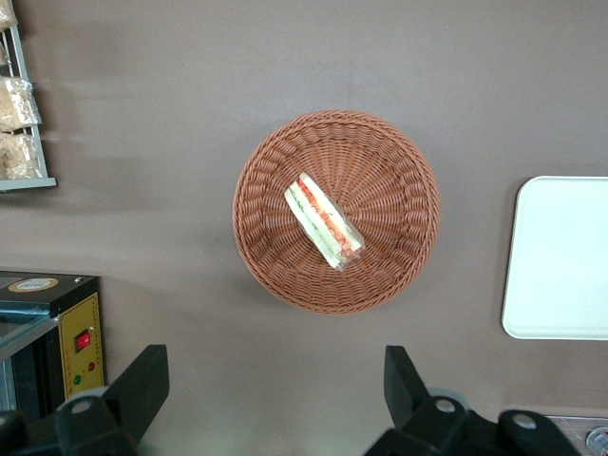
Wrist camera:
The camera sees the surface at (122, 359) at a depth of six hundred thirty-five millimetres.
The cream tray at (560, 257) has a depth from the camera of five hundred eighty millimetres.
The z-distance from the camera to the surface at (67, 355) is five hundred twenty-five millimetres.
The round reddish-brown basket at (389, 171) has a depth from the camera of five hundred fifty millimetres.
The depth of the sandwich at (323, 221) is four hundred eighty-seven millimetres.
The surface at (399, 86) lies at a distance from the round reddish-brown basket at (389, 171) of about one hundred twenty-three millimetres.
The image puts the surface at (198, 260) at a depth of five hundred ninety-eight millimetres.
